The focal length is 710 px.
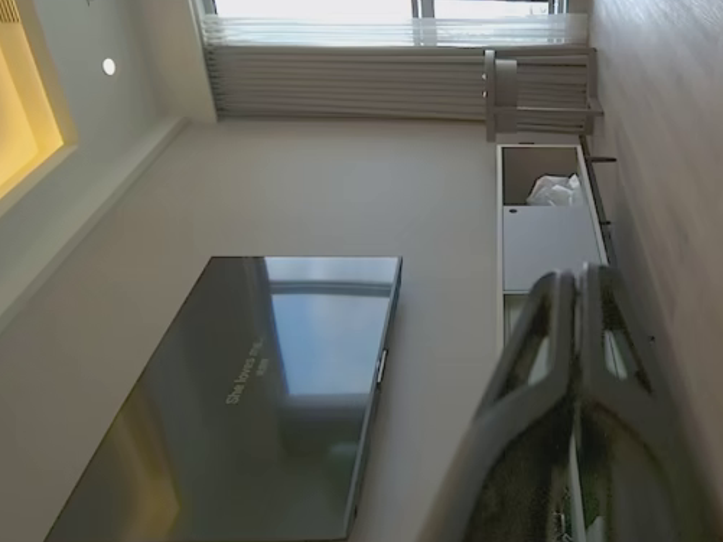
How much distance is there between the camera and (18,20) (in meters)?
3.032

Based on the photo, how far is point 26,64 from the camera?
3149 millimetres

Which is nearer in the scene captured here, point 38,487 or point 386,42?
point 38,487

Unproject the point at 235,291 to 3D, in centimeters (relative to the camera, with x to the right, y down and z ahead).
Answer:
(-39.1, 6.1, 260.5)

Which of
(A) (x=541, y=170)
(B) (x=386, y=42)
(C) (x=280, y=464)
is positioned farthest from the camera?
(B) (x=386, y=42)

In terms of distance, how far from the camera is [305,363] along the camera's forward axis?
7.486ft

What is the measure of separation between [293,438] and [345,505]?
262 millimetres

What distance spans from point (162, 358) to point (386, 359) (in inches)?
25.59

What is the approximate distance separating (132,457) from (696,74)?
1719 millimetres

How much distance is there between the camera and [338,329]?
2381 mm

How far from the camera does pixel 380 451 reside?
2.069 m

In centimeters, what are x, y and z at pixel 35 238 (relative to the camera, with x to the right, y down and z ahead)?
(-119.5, -14.3, 316.0)

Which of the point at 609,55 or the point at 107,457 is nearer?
the point at 107,457

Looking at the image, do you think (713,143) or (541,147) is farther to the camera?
(541,147)

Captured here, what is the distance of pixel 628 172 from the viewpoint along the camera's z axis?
7.919ft

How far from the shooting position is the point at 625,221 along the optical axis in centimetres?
249.9

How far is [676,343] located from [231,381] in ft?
4.144

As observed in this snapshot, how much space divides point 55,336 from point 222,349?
643 mm

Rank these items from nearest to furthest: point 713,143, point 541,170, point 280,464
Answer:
point 713,143, point 280,464, point 541,170

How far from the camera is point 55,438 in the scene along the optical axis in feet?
7.685

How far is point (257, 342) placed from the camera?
238.9 centimetres

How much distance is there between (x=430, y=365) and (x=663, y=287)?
748 millimetres

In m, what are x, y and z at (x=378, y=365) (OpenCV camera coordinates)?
(0.061, 0.277, 2.239)
